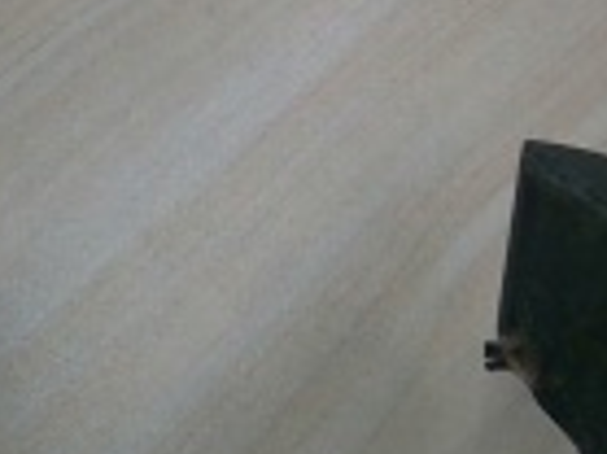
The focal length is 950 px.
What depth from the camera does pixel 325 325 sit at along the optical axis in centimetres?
12.4

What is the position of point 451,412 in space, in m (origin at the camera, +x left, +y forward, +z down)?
(-0.017, 0.123, 0.022)

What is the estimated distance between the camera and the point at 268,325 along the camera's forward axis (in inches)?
4.84

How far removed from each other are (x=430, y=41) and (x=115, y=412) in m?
0.072

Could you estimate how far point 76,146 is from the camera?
0.422 ft

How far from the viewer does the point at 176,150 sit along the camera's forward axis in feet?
0.430

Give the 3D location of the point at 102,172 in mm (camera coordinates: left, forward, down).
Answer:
(27, 128, -7)

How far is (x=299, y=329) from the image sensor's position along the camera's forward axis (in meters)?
0.123

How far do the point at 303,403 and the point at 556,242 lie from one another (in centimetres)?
4.0

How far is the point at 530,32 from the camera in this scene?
0.149 m

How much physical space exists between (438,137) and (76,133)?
51 mm

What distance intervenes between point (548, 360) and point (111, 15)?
79mm

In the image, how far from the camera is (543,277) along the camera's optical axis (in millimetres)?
96

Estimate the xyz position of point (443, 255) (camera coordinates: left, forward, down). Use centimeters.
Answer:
(-1.7, 13.1, 0.3)

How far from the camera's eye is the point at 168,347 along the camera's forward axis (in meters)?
0.120

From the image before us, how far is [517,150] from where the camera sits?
0.140 metres

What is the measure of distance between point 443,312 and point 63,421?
0.163 feet

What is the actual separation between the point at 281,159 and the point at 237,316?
24 millimetres
